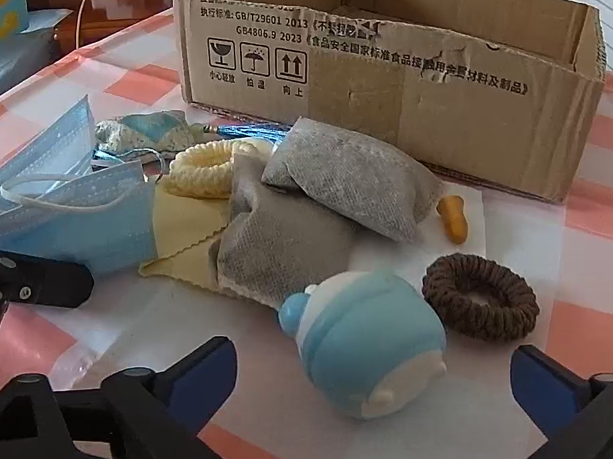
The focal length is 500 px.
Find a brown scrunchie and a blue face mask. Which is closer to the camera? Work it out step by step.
Brown scrunchie: pixel (456, 276), depth: about 19.7 cm
Blue face mask: pixel (47, 203), depth: about 15.4 cm
Comparison: 15.4 < 19.7
Answer: blue face mask
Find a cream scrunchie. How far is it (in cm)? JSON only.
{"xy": [199, 173], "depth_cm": 22.7}
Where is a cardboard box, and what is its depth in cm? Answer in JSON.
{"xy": [475, 73], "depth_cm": 23.2}
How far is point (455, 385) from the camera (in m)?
0.17
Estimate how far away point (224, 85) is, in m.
0.29
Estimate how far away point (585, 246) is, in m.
0.24
